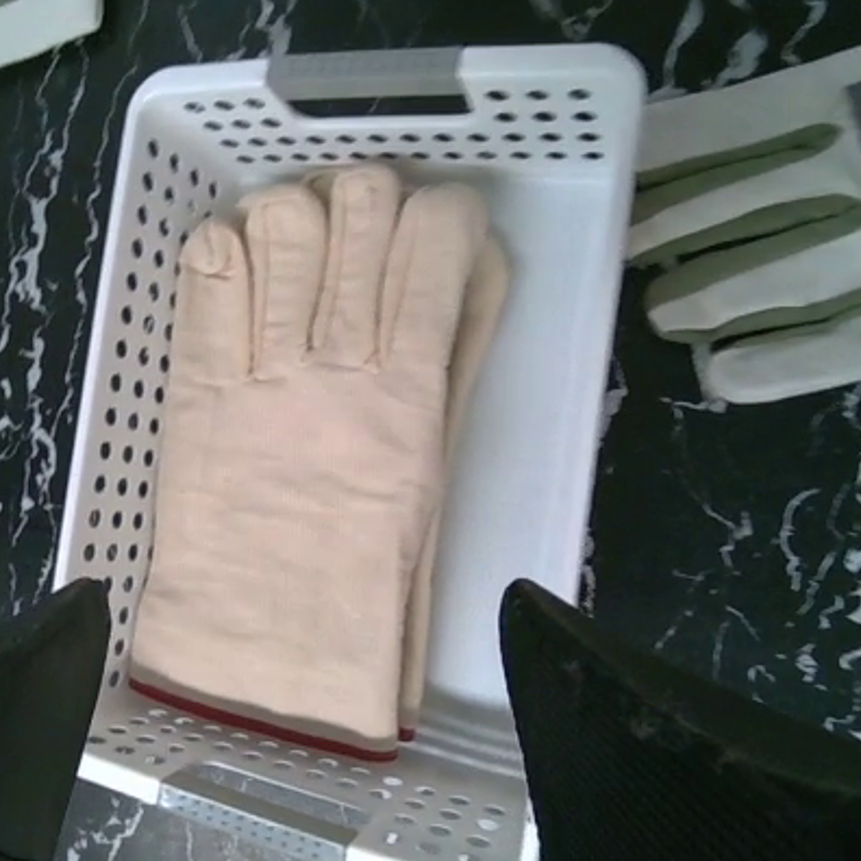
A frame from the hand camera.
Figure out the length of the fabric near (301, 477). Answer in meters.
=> 0.244m
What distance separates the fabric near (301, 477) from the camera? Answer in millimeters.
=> 368mm
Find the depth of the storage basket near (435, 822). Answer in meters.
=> 0.323m
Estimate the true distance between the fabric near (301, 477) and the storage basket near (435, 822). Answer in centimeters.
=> 14.9cm
